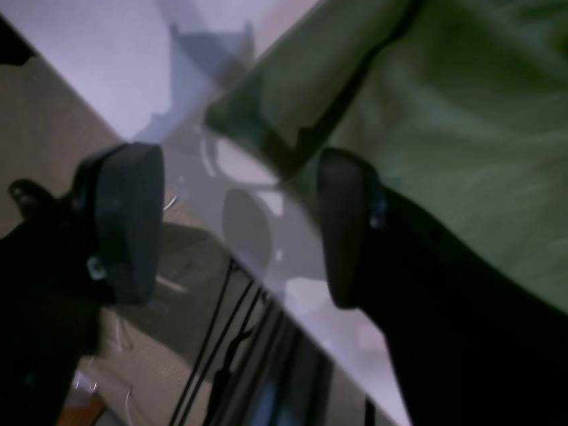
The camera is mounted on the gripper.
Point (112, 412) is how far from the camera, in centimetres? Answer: Approx. 137.7 centimetres.
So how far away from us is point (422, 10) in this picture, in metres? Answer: Approx. 0.131 metres.
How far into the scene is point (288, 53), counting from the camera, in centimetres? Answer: Approx. 14.3 centimetres.
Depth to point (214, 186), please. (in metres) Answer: Approx. 0.178 metres.
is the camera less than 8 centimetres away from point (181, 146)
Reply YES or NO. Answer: NO.
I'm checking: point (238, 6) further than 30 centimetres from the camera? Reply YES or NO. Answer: NO.
